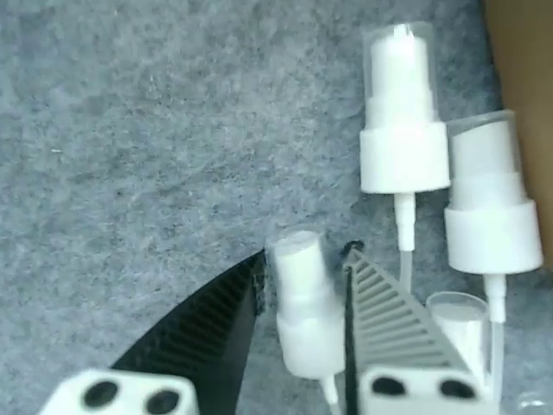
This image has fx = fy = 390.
The nearer to the camera, of the surface at (430, 127) and the surface at (285, 231), is the surface at (430, 127).
The nearer to the camera, of the surface at (169, 294) and the surface at (540, 32), is the surface at (540, 32).
The actual distance between the surface at (348, 208) and the surface at (31, 239) is close to 4 inches.
Relative to the camera, the surface at (31, 239) sits at a depth of 5 inches.
